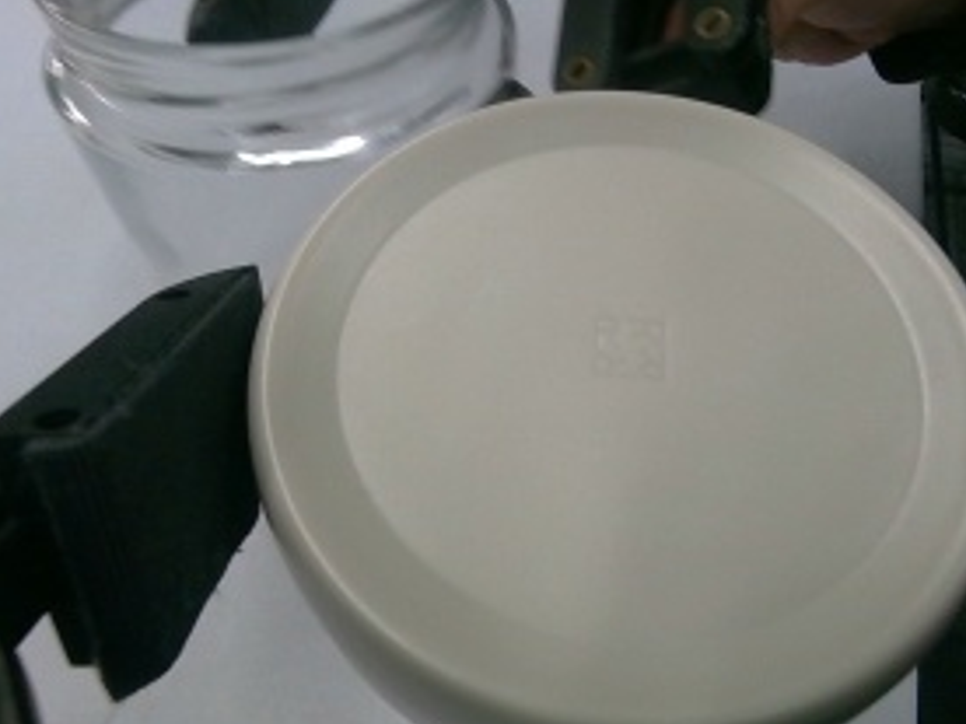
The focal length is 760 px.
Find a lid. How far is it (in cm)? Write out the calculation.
Pixel: (624, 414)
Edges: (322, 622), (931, 242)
Size in pixels = √((931 - 322)² + (622 - 242)²) = 718 px
True size ≈ 8.0 cm
Depth = focal length · true size / size in pixels = 760 · 8.0 / 718 = 8.5 cm
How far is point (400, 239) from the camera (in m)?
0.091
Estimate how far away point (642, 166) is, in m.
0.097
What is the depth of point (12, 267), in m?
0.282
